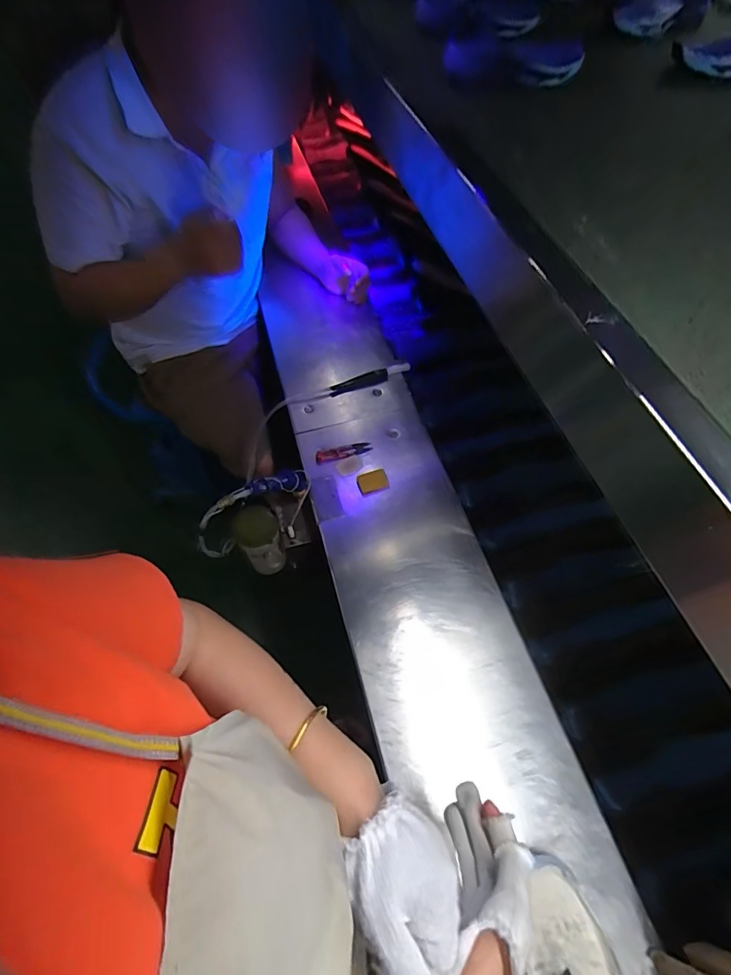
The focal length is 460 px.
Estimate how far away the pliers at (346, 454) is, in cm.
82.9
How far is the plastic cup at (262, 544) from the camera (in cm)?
84.8
